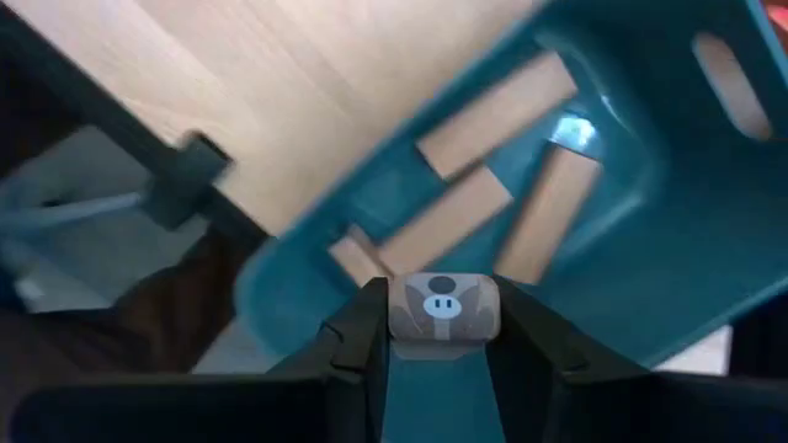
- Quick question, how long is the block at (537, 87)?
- Approx. 7.4 cm
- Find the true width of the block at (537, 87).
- Approx. 2.3 cm
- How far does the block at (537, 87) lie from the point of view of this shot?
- Approx. 17.9 cm
